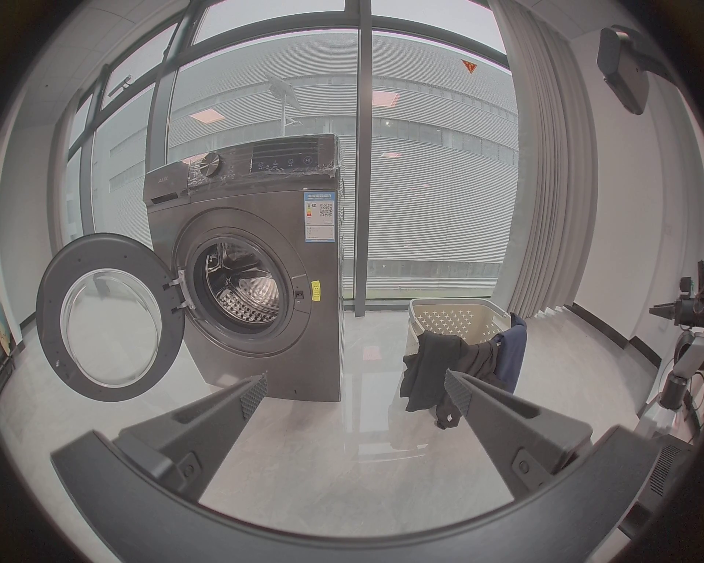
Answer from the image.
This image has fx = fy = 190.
In terms of distance to the camera, which is greater: the surface at (328, 141) or the surface at (214, 261)?

the surface at (214, 261)

Find the distance between the surface at (300, 270) and the surface at (328, 141). Roughly is fine.

297mm

Please report the distance between the lens and the surface at (523, 267). Roughly is fine.

982mm

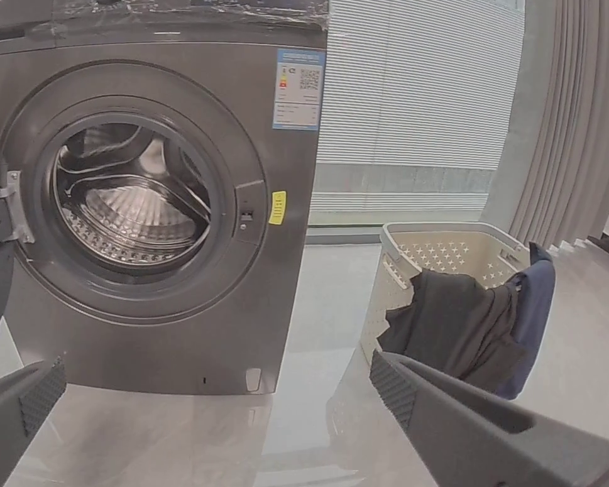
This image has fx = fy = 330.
In terms of distance to the camera, which is greater: the surface at (362, 163) or the surface at (122, 17)?

the surface at (362, 163)

Find the distance between the surface at (362, 163) and the surface at (278, 448). Roughly is fine.

1116mm

Please report the distance between the lens and the surface at (422, 79). Roughly is fine.

1270mm

